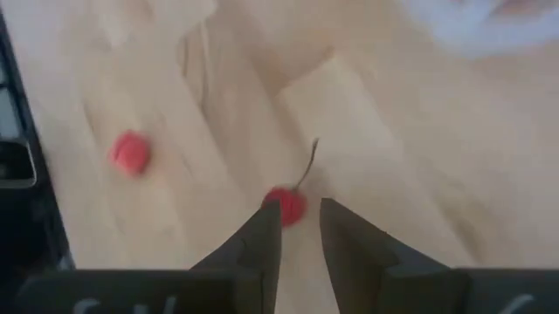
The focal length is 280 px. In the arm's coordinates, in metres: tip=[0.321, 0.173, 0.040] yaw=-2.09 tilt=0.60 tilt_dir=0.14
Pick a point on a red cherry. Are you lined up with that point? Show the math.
Red cherry: at (292, 200)
Where the gripper would land if lowered straight down: (332, 201)
Error right in the image ≈ -0.020 m
Error up in the image ≈ 0.001 m
Image right, in the arm's axes = (cos(yaw), sin(yaw)) = (cos(-2.09), sin(-2.09)) = (-0.496, -0.868)
Image up, in the arm's axes = (-sin(yaw), cos(yaw)) = (0.868, -0.496)
Move = error right × image right + error up × image up = -0.020 × (-0.496, -0.868) + 0.001 × (0.868, -0.496) = (0.011, 0.017) m
Goal = tip + move = (0.321, 0.173) + (0.011, 0.017) = (0.332, 0.190) m
Length of the move = √(0.011² + 0.017²) = 0.02025 m
Lined up (within 0.02 m)? 0.02025 ≥ 0.02, so no
